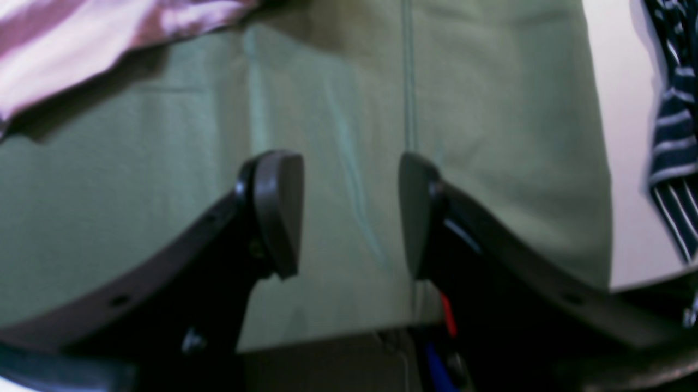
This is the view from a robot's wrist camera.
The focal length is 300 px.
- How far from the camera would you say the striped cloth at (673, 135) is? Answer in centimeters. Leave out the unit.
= 29.0
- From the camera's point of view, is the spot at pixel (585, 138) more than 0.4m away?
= Nope.
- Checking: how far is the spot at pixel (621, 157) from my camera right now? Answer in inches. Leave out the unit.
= 11.1
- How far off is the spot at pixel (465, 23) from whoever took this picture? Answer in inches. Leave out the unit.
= 10.2
